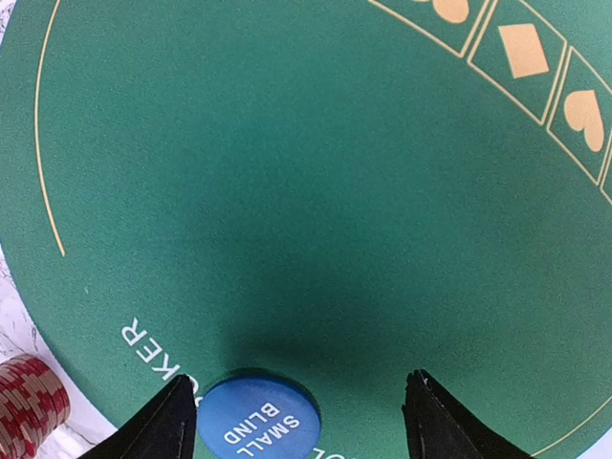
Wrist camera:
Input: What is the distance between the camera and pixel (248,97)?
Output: I'd estimate 10.5 cm.
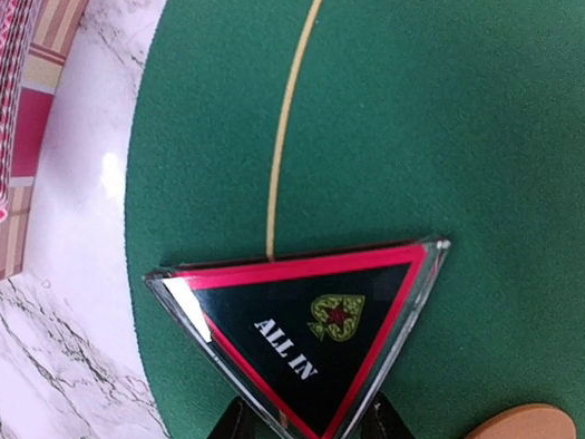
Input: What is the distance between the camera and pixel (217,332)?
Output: I'd estimate 8.7 cm.
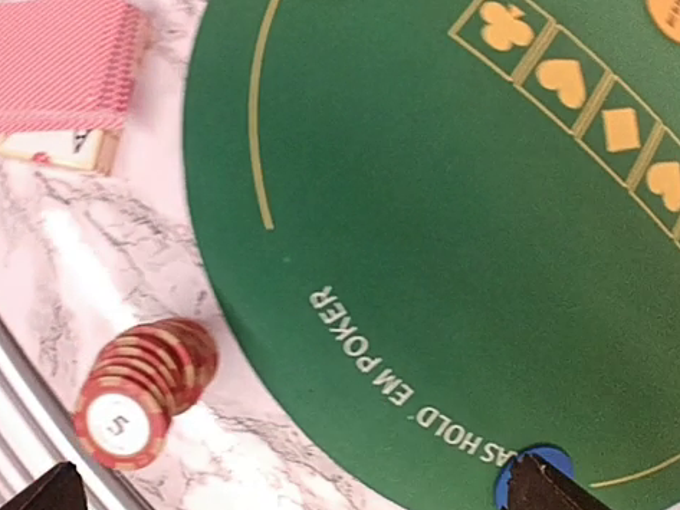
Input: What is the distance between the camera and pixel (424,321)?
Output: I'd estimate 24.3 cm.
